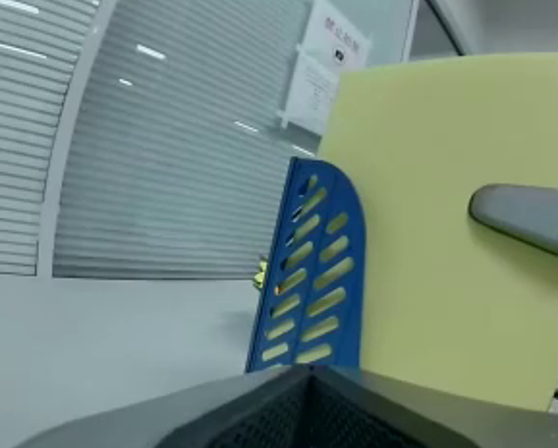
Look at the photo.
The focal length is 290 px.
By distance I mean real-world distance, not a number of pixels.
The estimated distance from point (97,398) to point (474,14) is 280 centimetres.
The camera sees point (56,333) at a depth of 39 centimetres.
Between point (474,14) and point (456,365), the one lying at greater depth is point (474,14).
